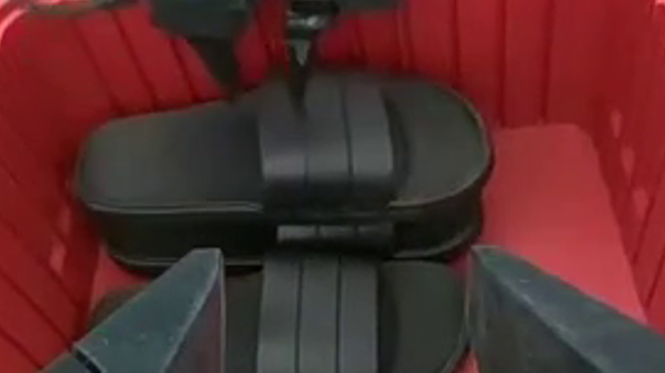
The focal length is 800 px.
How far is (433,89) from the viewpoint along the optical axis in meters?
0.543

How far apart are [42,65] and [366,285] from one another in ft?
0.873

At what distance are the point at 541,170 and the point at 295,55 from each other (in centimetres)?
23.6

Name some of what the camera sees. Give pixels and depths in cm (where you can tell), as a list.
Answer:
- slides [327, 330]: 49.2 cm
- band strap [315, 141]

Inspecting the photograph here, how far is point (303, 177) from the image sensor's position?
0.484 m

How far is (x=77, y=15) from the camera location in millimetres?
510

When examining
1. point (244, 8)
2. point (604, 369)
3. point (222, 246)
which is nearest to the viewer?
point (604, 369)

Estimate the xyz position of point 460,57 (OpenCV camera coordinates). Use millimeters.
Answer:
(87, -90, 554)

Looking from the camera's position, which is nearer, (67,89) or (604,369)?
(604,369)

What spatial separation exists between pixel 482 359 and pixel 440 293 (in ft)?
1.426

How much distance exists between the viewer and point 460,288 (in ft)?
1.750

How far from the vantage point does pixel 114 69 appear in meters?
0.543

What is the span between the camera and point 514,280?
0.314ft

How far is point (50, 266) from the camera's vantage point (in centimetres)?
53.2

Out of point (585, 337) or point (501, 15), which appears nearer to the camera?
point (585, 337)

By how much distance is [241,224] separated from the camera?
0.516m

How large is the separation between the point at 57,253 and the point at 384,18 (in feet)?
0.904

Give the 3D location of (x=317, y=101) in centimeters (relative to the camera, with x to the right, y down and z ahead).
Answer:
(-1.1, -5.5, 51.2)
